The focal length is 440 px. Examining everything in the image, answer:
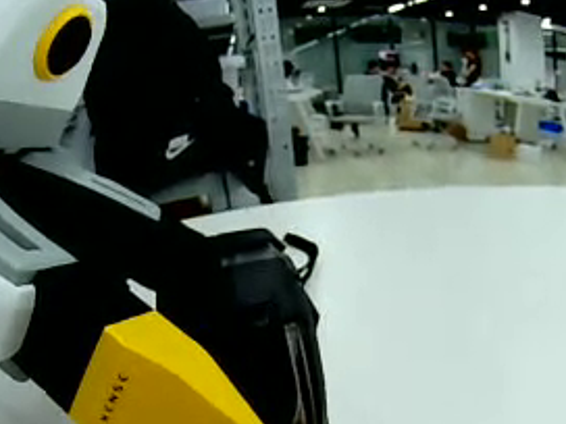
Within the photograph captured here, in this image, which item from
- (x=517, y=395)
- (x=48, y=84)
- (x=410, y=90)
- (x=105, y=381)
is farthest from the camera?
(x=410, y=90)

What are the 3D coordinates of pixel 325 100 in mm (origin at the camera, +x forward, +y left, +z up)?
(5048, -482, 1322)

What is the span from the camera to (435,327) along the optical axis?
0.757ft

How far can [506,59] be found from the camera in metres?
4.962

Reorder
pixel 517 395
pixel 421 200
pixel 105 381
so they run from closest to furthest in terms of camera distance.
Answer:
pixel 105 381
pixel 517 395
pixel 421 200

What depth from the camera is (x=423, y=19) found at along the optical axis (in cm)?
545.1

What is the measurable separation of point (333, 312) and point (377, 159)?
3.951m

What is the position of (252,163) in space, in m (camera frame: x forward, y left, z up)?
(0.951, 0.064, 0.107)

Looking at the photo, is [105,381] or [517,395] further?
[517,395]

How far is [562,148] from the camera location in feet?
13.415

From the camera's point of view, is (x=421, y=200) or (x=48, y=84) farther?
(x=421, y=200)

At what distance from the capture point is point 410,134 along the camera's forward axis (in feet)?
15.774

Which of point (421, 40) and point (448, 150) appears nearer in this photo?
point (448, 150)

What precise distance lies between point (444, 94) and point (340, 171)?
2.089 m

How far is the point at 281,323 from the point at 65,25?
11.3 cm

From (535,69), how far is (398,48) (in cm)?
179.6

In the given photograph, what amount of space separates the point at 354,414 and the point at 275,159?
77.7 cm

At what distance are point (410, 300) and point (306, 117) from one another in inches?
180.32

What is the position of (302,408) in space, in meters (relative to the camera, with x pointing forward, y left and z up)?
(0.116, -0.006, -0.056)

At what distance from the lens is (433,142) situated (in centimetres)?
458.5

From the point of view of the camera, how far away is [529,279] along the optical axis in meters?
0.273

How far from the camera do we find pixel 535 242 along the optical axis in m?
0.338

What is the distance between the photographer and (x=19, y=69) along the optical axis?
108 millimetres
